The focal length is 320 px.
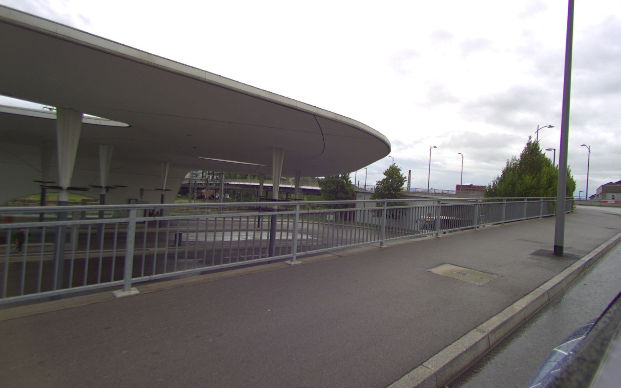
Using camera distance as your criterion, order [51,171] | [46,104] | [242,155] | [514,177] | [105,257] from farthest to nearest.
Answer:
1. [51,171]
2. [242,155]
3. [105,257]
4. [514,177]
5. [46,104]

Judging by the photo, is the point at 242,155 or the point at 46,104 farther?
the point at 242,155

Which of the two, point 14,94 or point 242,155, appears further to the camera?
point 242,155

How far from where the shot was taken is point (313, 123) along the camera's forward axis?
13387 millimetres

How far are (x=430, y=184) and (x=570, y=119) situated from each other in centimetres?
5108

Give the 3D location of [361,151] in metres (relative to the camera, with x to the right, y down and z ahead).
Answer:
(3.23, -2.20, 18.69)

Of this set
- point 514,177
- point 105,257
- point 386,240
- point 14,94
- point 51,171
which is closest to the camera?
point 386,240

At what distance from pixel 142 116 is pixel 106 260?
10713 mm

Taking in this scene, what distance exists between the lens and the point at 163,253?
21285mm

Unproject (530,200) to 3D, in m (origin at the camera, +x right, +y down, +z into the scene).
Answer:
(9.61, 0.44, 13.76)

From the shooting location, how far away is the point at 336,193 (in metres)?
60.9

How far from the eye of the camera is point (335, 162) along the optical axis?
23.0m

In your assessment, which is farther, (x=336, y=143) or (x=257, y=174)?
(x=257, y=174)

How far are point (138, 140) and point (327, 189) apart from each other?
136 feet

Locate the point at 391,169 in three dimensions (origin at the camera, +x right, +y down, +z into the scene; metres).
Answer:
(14.62, -3.36, 54.97)

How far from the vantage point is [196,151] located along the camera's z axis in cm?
2192

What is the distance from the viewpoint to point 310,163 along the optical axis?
24.9 meters

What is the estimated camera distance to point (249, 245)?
86.0 feet

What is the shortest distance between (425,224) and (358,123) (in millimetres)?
7053

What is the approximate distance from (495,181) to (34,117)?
84.3 ft

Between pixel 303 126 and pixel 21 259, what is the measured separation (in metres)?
16.5

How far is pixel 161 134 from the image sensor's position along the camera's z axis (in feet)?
55.3

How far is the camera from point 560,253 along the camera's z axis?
6.88 meters
